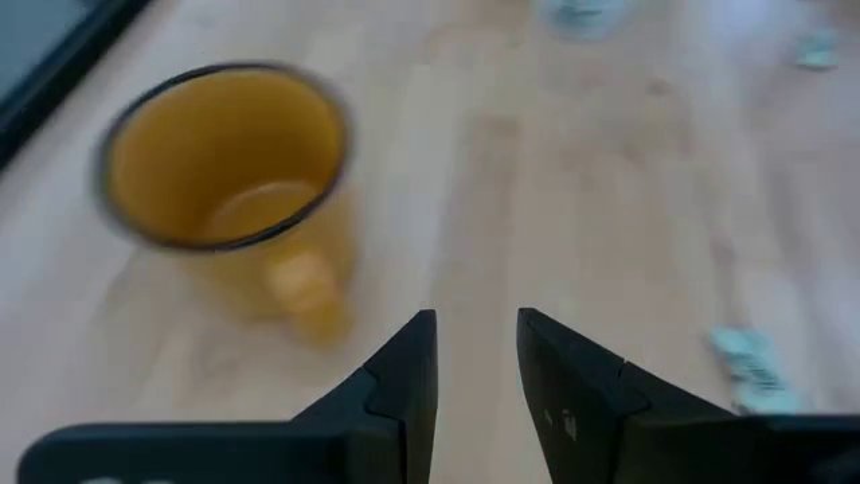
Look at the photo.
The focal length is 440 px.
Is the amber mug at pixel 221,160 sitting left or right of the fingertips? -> left
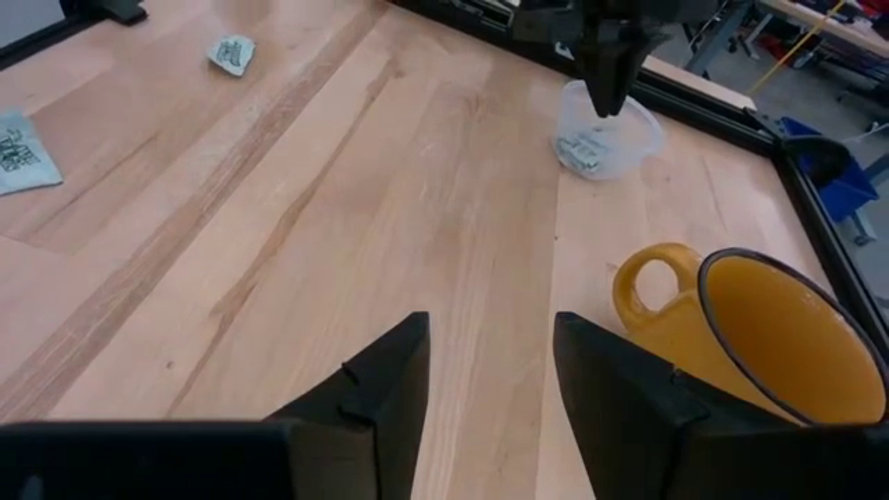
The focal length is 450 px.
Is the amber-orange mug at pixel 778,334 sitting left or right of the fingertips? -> right
